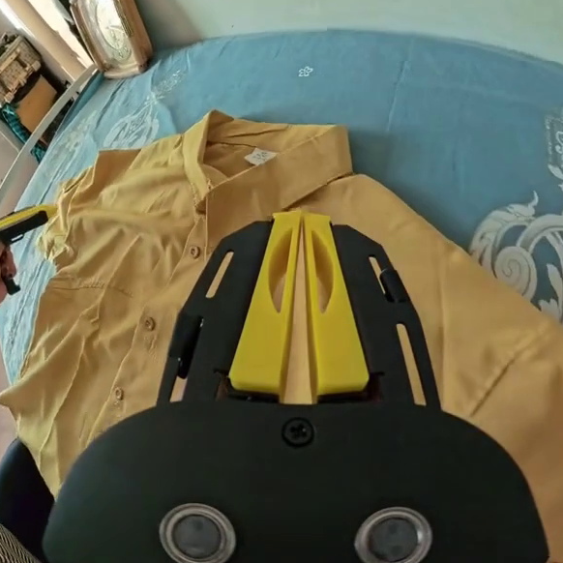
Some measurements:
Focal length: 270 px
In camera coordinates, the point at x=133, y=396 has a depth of 35.2 centimetres.
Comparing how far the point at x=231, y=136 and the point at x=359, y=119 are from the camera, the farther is the point at x=231, y=136.
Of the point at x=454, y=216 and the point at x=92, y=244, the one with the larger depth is the point at x=92, y=244.
